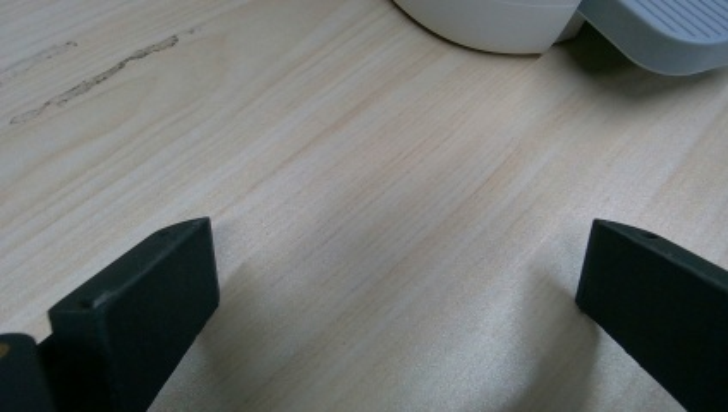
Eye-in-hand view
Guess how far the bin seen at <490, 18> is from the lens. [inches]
4.7 in
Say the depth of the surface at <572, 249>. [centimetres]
10.3 cm
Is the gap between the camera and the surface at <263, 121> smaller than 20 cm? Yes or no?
Yes
